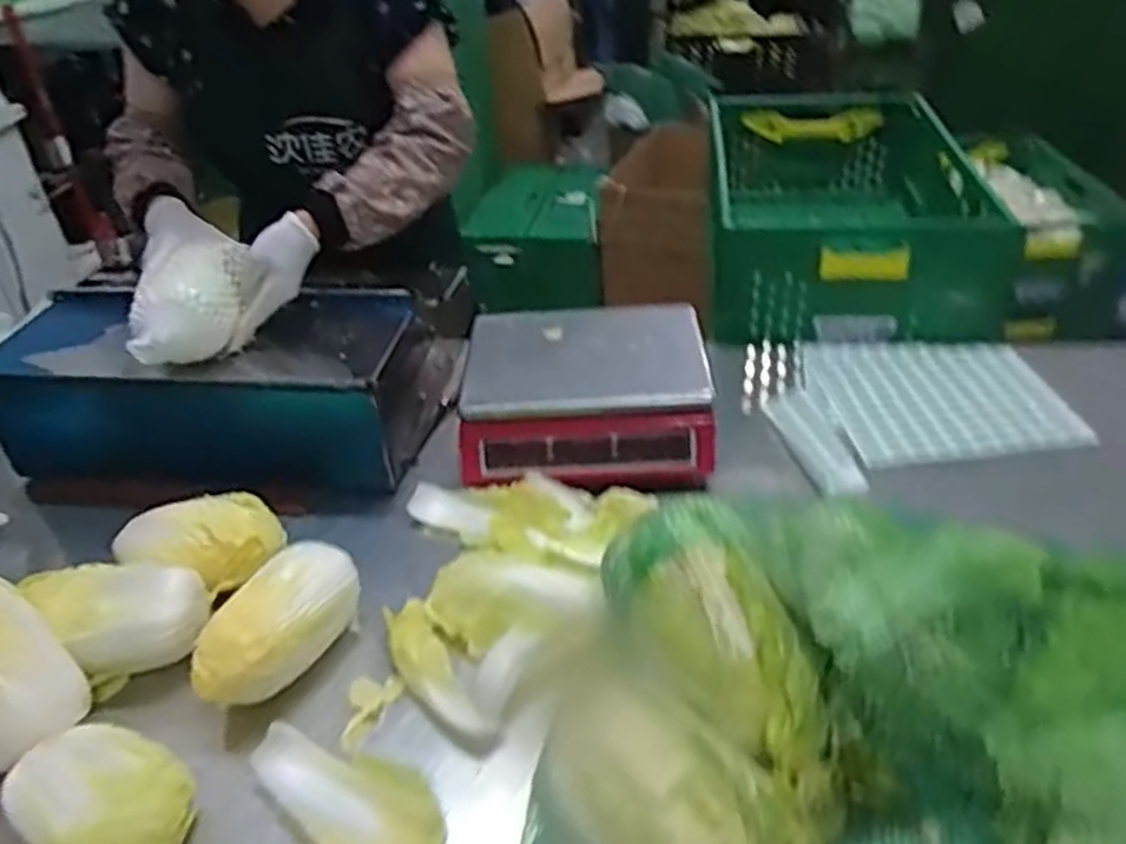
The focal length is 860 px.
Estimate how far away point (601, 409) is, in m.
1.00
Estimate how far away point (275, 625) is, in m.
0.76
